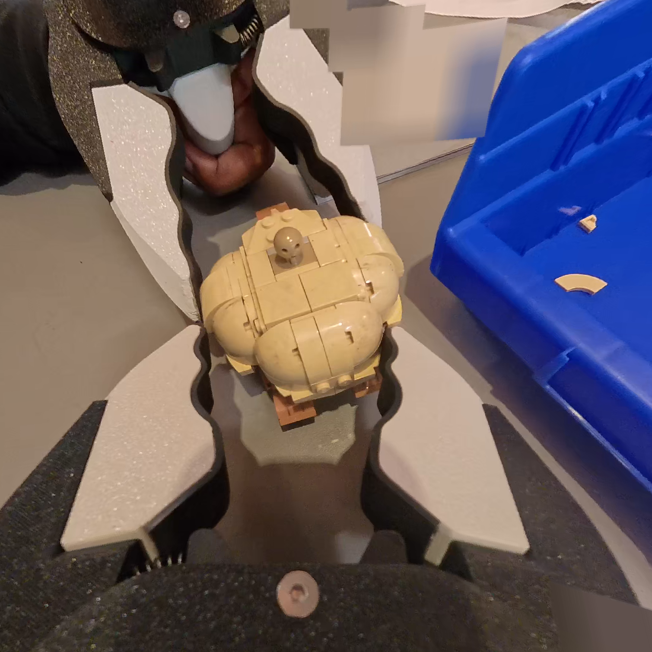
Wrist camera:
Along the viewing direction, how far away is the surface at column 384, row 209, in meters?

0.223 m

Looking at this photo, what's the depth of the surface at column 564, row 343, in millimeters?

120 mm

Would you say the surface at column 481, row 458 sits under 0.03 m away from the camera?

no

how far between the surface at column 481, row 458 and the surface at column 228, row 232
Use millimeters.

197 mm

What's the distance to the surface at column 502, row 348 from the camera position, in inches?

6.8 in

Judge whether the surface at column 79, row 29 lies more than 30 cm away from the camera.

no

